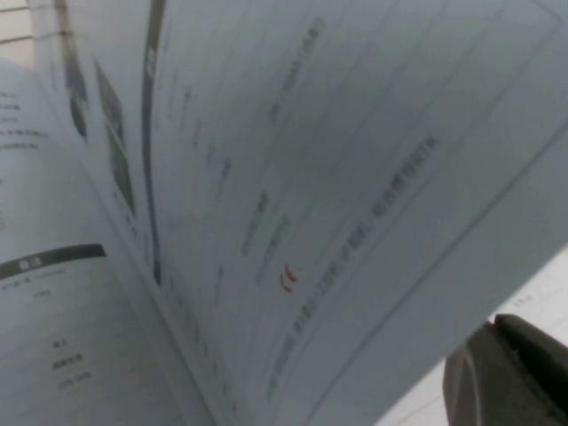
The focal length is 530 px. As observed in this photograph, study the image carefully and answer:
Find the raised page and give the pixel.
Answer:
(337, 177)

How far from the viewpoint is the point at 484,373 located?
8.8 centimetres

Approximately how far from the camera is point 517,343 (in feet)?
0.319

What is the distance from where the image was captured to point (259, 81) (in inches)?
4.71

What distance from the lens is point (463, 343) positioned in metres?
0.099

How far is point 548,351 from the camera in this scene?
0.306 feet

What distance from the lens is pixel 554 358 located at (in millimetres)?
91

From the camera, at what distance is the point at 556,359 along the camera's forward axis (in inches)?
3.57

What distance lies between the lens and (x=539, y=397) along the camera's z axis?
0.080 metres
